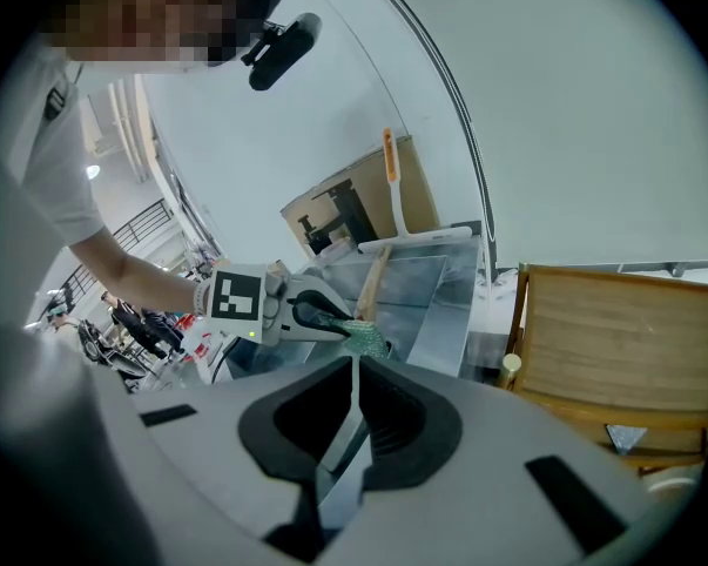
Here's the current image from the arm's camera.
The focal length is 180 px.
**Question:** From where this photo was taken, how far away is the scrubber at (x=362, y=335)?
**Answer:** Roughly 0.248 meters.

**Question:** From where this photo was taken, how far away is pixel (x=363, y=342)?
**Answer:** Roughly 0.256 meters.

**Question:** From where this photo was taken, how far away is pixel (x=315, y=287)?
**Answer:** Roughly 0.259 meters.

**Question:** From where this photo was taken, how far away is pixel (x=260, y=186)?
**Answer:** Roughly 0.695 meters.

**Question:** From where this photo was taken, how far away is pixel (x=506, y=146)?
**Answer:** Roughly 0.302 meters.

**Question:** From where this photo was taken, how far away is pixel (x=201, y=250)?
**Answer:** Roughly 3.395 meters.

